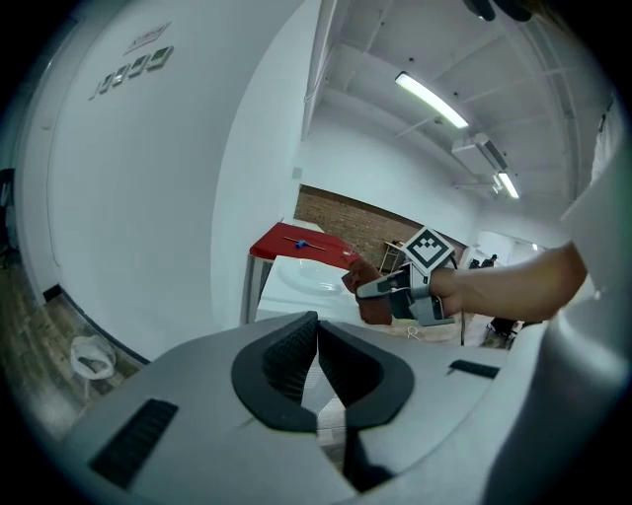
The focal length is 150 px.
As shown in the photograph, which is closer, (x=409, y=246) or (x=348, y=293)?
(x=409, y=246)

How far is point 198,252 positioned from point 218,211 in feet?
0.386

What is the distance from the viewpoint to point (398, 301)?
251 millimetres

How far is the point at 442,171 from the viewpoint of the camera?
107.08 inches

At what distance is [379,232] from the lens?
308.3 centimetres

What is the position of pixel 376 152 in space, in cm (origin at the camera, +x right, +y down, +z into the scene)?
(119.5, -191.6, 251.4)

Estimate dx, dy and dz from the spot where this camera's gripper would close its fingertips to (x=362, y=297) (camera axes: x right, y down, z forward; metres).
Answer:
(0.086, 0.043, 0.173)

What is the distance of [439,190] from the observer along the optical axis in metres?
2.849

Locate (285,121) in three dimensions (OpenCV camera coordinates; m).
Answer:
(-0.189, -0.803, 0.757)

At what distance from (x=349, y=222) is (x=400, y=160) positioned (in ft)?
5.719

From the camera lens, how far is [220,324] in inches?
18.02

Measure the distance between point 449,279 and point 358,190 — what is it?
9.383 ft

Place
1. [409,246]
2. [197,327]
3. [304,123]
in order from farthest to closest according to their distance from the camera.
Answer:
[304,123]
[197,327]
[409,246]

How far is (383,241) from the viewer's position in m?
3.154

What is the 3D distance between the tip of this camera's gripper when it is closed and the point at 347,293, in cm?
26.3

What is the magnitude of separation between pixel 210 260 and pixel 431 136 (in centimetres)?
397.6

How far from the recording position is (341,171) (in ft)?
8.434

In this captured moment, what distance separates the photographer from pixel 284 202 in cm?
220.4

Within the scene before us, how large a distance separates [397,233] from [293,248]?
2949mm

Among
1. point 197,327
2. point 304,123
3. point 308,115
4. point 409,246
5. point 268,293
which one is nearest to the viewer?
point 409,246

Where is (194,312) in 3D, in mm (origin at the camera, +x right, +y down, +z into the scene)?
(-386, 200, 374)

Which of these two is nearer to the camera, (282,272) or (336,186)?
(282,272)

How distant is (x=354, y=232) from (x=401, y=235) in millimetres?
1169

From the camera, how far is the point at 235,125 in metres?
0.270

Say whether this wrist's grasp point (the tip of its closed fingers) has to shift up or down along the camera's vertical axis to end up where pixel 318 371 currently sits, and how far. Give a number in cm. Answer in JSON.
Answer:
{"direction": "down", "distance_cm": 26.1}

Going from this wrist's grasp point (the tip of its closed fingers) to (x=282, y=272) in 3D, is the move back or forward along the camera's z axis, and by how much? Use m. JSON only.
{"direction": "forward", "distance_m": 0.246}

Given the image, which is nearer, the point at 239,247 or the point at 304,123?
the point at 239,247
